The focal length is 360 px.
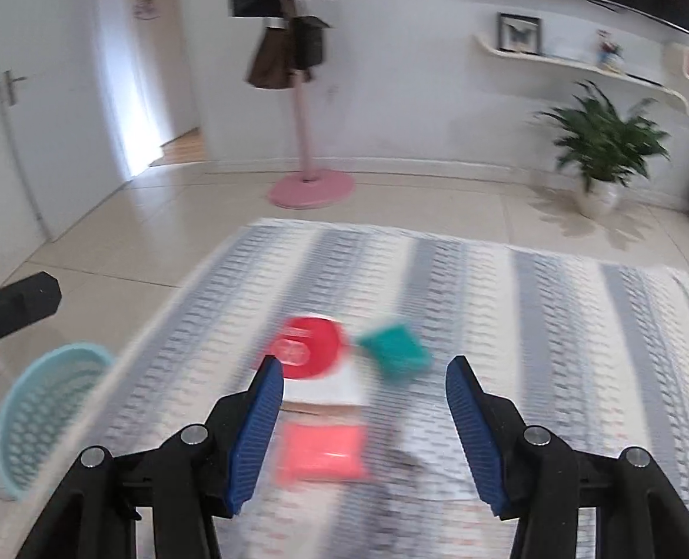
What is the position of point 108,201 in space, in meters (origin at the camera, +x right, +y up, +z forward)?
(-1.456, 0.469, 1.857)

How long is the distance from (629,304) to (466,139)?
4.222ft

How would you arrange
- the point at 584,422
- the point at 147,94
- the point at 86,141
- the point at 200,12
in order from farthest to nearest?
the point at 147,94
the point at 86,141
the point at 200,12
the point at 584,422

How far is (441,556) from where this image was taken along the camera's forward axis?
176 millimetres

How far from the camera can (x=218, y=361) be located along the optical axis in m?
0.33

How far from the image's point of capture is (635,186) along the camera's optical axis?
1248mm

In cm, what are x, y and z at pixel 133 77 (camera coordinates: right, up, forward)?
(-151.3, 140.4, 195.0)

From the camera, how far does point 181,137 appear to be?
283.7 centimetres

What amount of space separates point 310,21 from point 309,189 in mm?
694

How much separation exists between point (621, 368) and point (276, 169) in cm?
175.6

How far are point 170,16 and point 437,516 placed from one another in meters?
3.62

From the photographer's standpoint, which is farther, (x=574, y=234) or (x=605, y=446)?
(x=574, y=234)

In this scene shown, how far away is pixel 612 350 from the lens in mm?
277

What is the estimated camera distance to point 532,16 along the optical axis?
99.8 centimetres

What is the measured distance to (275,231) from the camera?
489mm

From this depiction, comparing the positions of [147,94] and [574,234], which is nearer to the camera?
[574,234]

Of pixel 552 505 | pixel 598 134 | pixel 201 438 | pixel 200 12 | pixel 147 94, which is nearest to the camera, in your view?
pixel 552 505

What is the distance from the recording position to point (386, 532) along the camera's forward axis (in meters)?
0.20

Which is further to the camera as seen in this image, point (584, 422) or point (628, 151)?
point (628, 151)

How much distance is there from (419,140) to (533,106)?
1.729 feet

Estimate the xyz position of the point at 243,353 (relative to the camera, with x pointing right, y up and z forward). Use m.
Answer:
(-0.097, -0.070, 0.332)

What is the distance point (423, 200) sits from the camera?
4.555 ft
